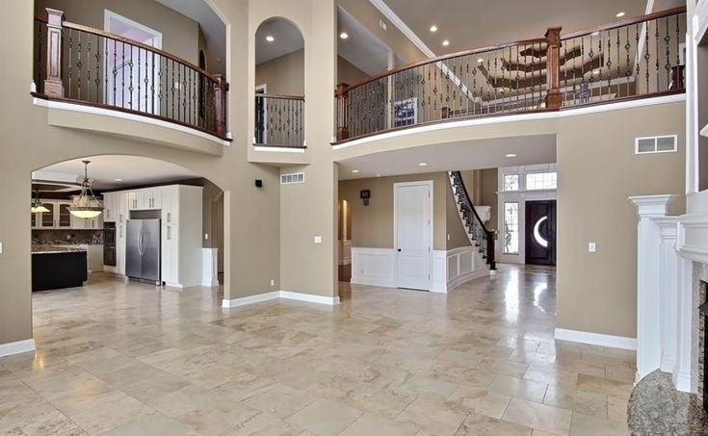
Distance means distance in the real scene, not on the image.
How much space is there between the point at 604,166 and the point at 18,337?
723 cm

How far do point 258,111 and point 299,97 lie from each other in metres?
1.05

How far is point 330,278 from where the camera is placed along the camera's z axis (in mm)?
6801

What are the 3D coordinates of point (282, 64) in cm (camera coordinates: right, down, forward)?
(-177, -379, 902)

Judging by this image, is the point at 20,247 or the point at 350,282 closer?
the point at 20,247

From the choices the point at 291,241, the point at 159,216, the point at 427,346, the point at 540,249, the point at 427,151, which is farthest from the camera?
the point at 540,249

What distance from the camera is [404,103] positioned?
8430 mm

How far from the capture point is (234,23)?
6.60 meters

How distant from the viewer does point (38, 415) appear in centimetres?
284

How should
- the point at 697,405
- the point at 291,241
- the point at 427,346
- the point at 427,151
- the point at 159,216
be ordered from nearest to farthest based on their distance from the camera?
1. the point at 697,405
2. the point at 427,346
3. the point at 427,151
4. the point at 291,241
5. the point at 159,216

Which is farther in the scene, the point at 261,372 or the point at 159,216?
the point at 159,216

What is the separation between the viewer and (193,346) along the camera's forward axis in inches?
177

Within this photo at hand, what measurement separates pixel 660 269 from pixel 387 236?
19.2 feet

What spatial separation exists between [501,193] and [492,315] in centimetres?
867

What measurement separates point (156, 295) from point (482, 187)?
11.7 metres

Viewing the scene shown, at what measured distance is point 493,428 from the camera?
2.66 metres

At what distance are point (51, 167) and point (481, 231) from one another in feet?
35.1

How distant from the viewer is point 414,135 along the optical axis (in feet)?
17.9

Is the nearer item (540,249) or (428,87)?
(428,87)

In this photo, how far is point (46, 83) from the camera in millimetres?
4387

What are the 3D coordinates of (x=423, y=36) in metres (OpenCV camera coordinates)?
(1.70, -4.46, 8.91)

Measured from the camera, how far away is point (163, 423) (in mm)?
2738

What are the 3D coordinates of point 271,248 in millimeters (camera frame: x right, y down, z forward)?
(-1659, 617, 7289)
